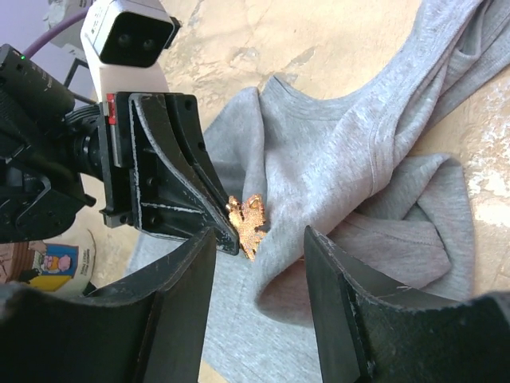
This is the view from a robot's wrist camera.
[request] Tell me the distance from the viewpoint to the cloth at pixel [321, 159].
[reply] Looks like 7.3 inches.
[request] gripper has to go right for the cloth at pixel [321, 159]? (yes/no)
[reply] yes
